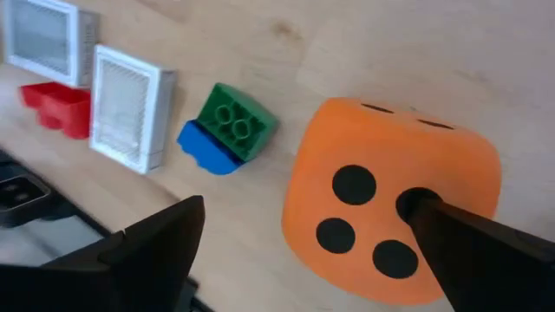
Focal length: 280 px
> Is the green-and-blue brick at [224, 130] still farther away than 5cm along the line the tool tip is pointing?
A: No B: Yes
B
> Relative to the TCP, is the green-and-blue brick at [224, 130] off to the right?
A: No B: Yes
A
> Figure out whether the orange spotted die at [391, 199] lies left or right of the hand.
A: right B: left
A
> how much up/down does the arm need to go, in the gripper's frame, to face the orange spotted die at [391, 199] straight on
up 0.4cm
